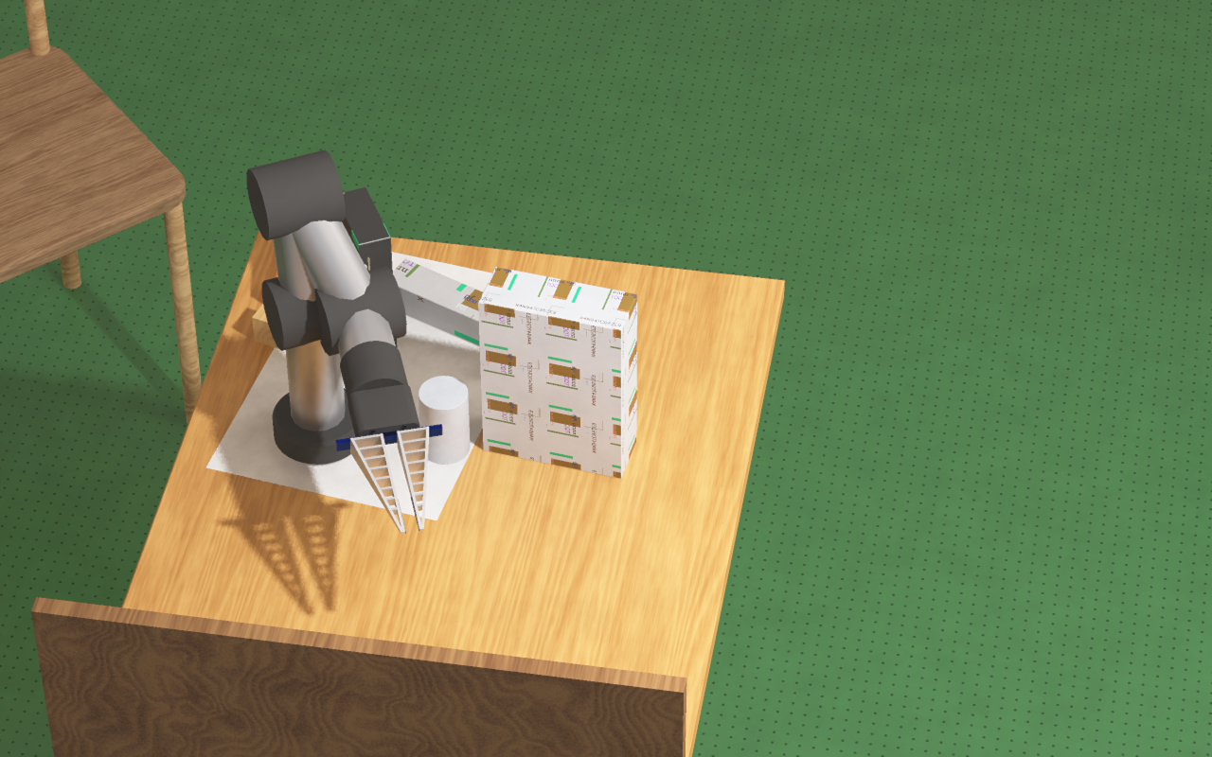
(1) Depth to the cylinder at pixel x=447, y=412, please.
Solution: About 4.11m from the camera.
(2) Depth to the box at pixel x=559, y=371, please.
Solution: About 4.06m from the camera.
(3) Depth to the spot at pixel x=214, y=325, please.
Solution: About 5.65m from the camera.
